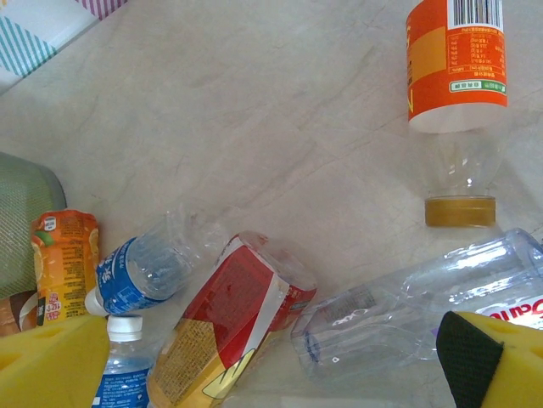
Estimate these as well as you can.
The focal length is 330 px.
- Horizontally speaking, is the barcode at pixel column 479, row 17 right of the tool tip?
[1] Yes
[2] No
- 1
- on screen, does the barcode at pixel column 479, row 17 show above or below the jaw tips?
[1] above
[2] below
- 1
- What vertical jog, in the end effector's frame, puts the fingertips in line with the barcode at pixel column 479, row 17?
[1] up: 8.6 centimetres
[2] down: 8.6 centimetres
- 1
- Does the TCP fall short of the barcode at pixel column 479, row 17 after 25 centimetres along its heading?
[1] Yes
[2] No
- 2
